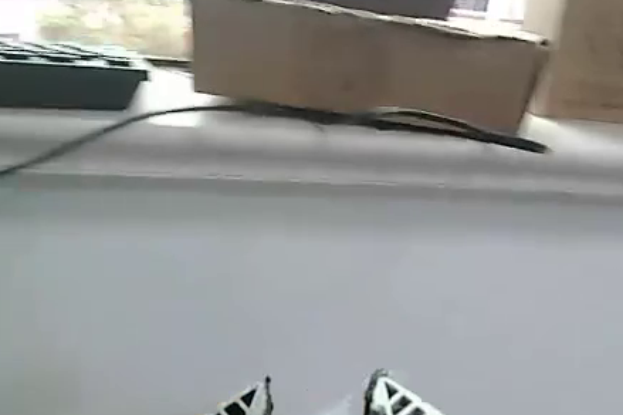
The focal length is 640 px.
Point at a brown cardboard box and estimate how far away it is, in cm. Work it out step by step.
Location: (266, 47)
Endpoints: (193, 34), (531, 92)
Span in pixels = sqrt((531 - 193)^2 + (92 - 34)^2) = 343 px
True span: about 17.7 cm
Depth = focal length * true span / span in pixels = 640 * 17.7 / 343 = 33.0 cm
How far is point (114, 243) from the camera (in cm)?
36.9
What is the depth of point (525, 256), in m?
0.421
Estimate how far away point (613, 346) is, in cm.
46.9
